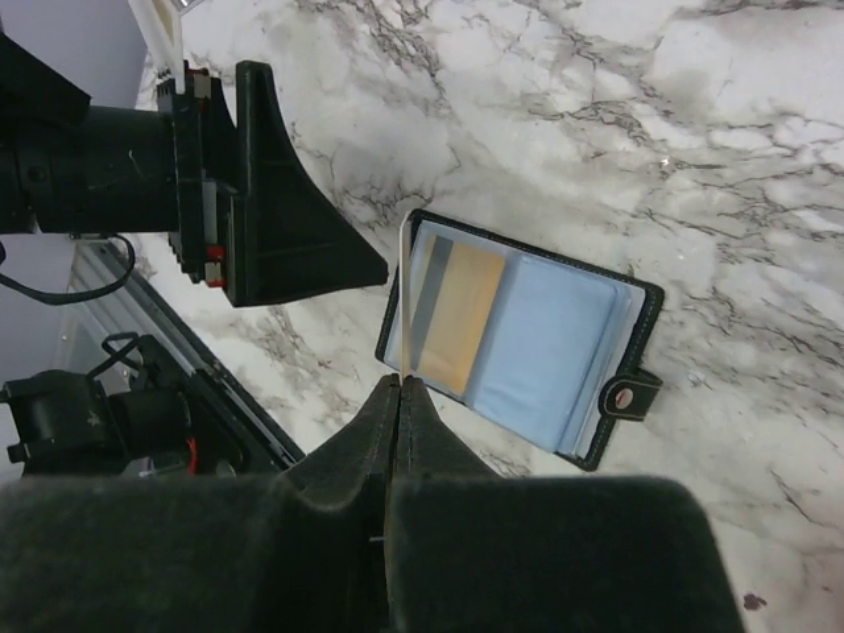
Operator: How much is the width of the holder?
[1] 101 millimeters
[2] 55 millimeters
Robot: [1]
